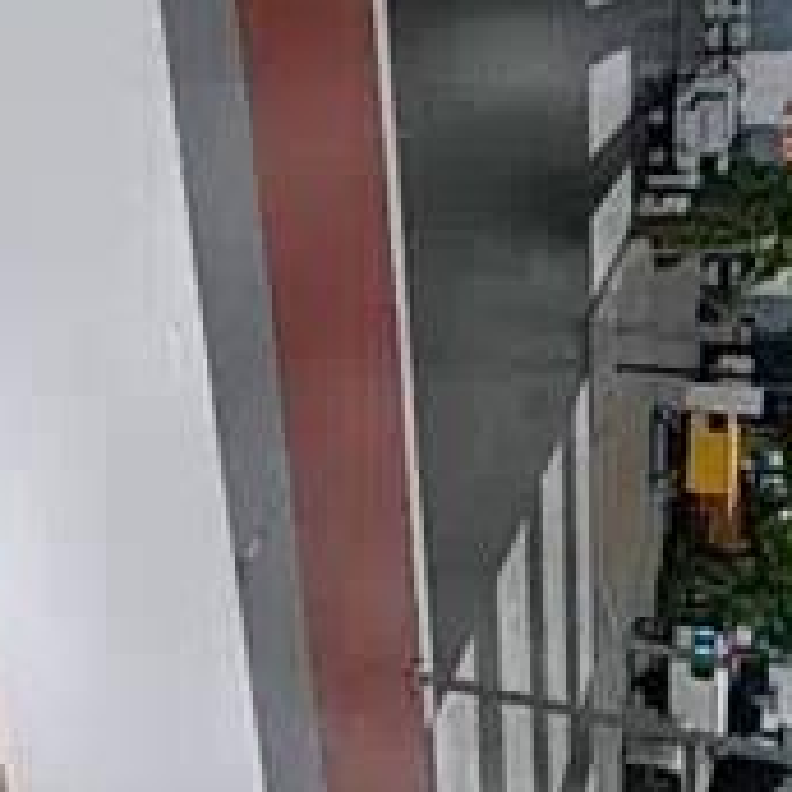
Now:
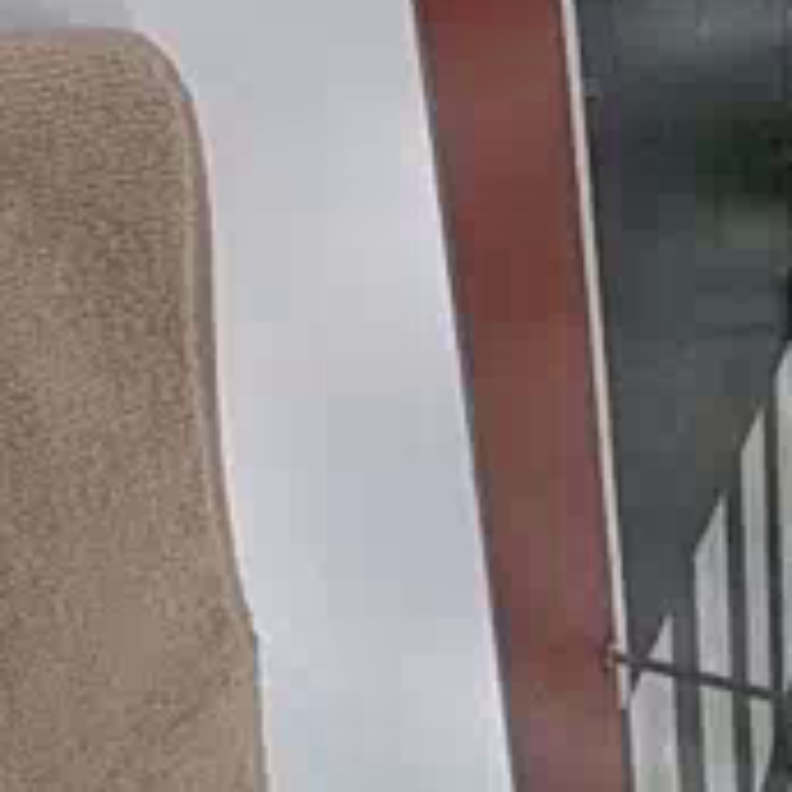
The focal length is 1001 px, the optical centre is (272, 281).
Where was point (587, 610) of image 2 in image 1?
[393, 633]
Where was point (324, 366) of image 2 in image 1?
[67, 383]
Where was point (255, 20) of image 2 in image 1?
[2, 75]
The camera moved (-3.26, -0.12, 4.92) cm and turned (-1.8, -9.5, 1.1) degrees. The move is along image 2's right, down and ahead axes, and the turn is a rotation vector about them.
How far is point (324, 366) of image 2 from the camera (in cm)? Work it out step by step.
In image 1: (67, 383)
Lens distortion: small
Corrected for the turn = (67, 383) rotated by (1.8, 9.5, -1.1) degrees = (238, 352)
Disparity in x = 238 - 324 = -86 px
Pixels from centre = 238 - 272 = -34 px
Depth = (focal length * move right - pixels from centre * move ahead) / disparity = (1001 * (-3.26) - (-34) * 4.92) / (-86) = (-3263.26 - (-167.28)) / (-86) = -3095.98 / (-86) = 36.0 cm
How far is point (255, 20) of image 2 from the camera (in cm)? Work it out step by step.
In image 1: (2, 75)
Lens distortion: small
Corrected for the turn = (2, 75) rotated by (1.8, 9.5, -1.1) degrees = (169, 52)
Disparity in x = 169 - 255 = -86 px
Pixels from centre = 169 - 272 = -103 px
Depth = (focal length * move right - pixels from centre * move ahead) / disparity = (1001 * (-3.26) - (-103) * 4.92) / (-86) = (-3263.26 - (-506.76)) / (-86) = -2756.5 / (-86) = 32.1 cm
